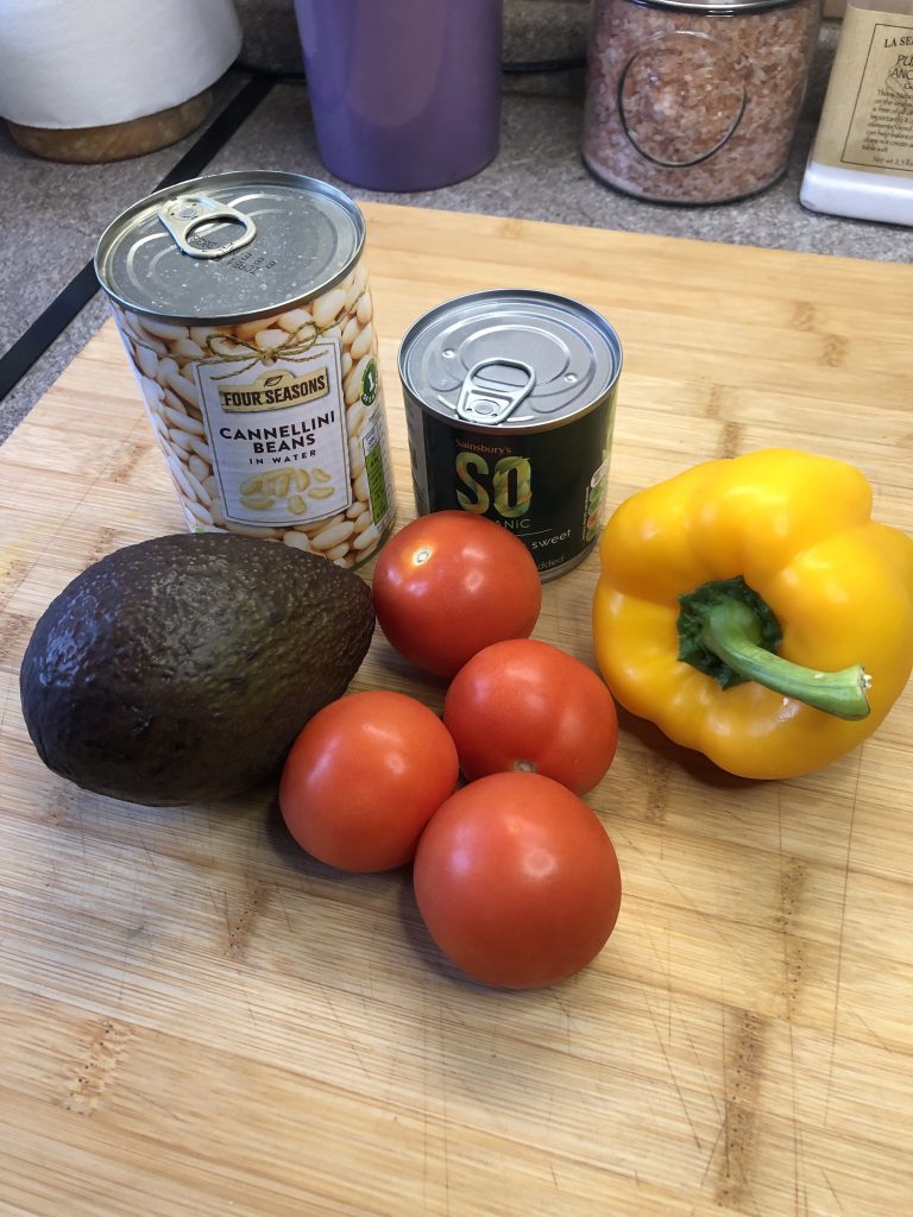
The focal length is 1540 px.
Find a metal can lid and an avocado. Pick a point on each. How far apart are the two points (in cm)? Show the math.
Metal can lid: pixel (230, 246), depth ≈ 43.9 cm
Avocado: pixel (190, 664), depth ≈ 40.2 cm
Difference in the image plane ≈ 11.8 cm
Depth difference = 43.9 - 40.2 = 3.7 cm
Straight-line distance = √(difference in the image plane² + depth difference²) = √(11.8² + 3.7²) = 12.4 cm
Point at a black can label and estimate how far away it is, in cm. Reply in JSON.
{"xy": [518, 479], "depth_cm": 45.6}
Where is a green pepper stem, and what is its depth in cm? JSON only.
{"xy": [778, 670], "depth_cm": 40.7}
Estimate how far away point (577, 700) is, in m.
0.418
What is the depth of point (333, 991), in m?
0.408
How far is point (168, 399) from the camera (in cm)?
44.0
